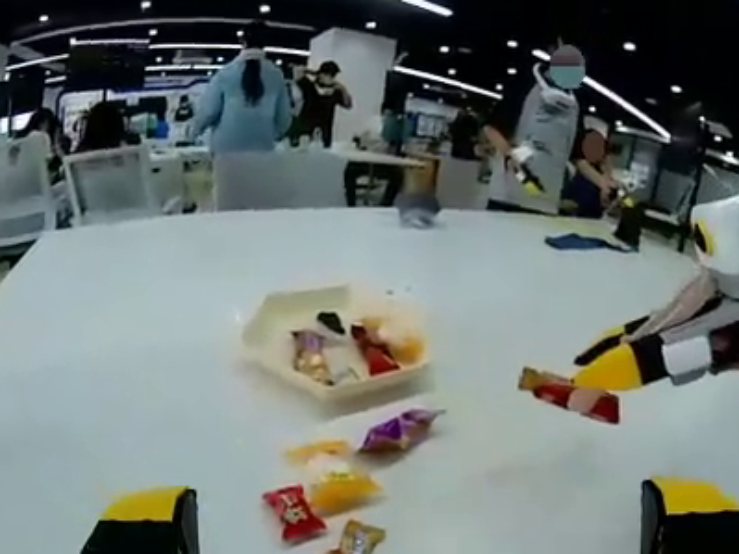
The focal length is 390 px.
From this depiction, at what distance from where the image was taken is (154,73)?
5407 mm

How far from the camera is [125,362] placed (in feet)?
1.201

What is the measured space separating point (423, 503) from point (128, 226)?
2.919ft

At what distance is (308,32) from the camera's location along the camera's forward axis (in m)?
5.415

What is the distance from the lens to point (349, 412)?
13.64 inches

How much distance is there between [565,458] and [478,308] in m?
0.317

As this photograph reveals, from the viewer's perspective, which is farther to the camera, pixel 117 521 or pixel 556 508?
pixel 556 508

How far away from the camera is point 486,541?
0.219 metres

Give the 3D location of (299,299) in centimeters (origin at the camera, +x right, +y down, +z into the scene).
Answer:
(-9.0, 2.7, 49.4)

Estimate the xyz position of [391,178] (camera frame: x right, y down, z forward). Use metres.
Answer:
(0.230, -1.081, 4.232)

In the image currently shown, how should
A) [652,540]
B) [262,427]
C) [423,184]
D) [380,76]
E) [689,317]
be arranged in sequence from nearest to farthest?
1. [652,540]
2. [689,317]
3. [262,427]
4. [423,184]
5. [380,76]

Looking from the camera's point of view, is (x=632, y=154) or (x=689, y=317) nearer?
(x=689, y=317)

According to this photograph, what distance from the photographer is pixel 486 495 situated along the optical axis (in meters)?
0.260

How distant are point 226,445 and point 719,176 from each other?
6.835 m

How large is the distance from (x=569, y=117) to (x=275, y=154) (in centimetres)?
118.2

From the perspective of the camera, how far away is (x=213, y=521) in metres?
0.217

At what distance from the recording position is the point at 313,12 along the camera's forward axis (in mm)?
4630

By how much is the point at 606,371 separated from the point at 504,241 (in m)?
0.843

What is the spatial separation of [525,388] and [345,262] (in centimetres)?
49.9

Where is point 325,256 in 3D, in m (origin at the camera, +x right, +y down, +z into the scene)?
(-0.083, -0.038, 0.733)

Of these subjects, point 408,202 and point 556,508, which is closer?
point 556,508

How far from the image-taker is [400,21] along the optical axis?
4782mm

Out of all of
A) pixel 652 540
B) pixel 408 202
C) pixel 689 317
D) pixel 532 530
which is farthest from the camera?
pixel 408 202
